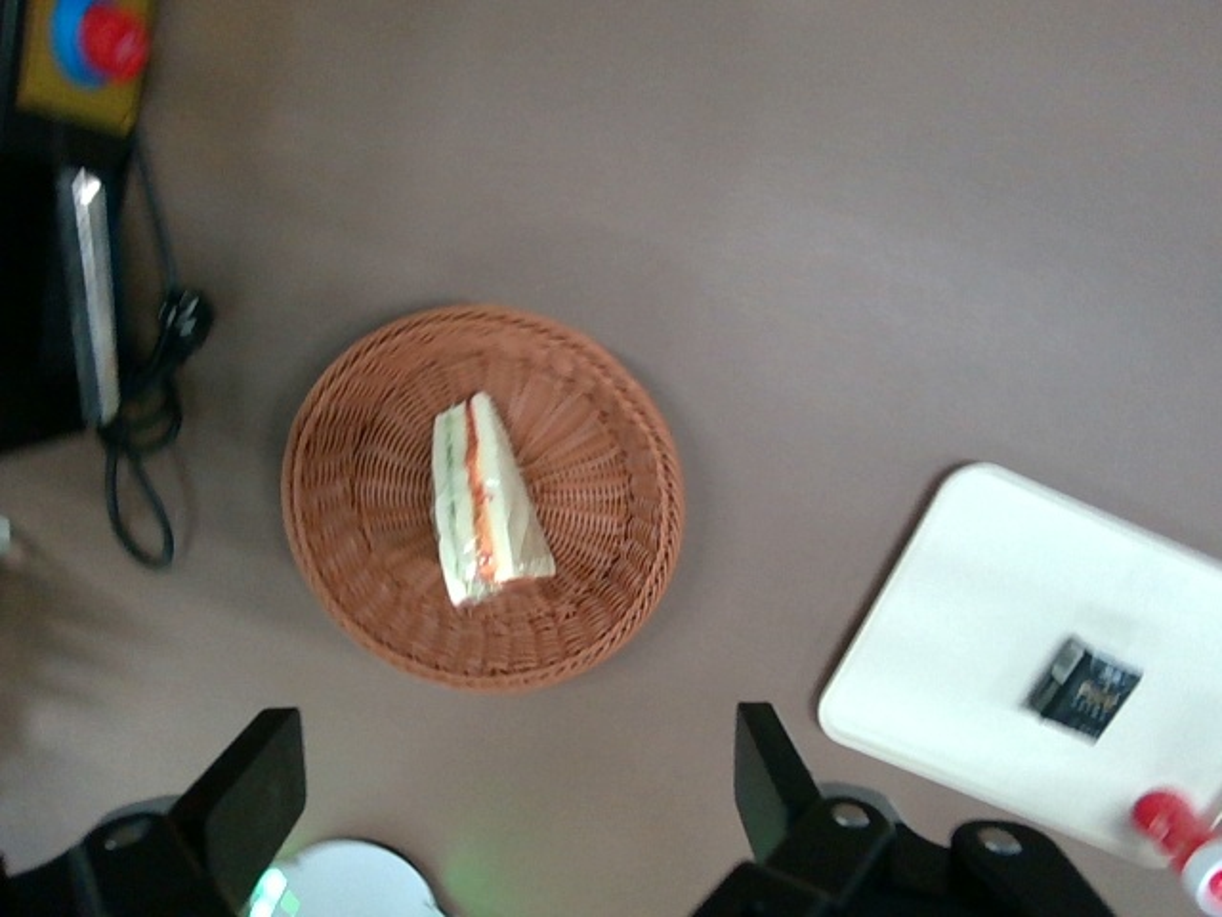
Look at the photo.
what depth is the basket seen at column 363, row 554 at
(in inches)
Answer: approximately 22.9in
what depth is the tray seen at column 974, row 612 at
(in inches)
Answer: approximately 24.0in
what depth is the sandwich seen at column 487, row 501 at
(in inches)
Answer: approximately 19.4in
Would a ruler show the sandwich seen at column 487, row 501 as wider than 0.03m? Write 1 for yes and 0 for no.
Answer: 1
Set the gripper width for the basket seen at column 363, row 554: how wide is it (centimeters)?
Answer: approximately 28.9cm
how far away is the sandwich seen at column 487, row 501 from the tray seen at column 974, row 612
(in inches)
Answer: approximately 16.2in
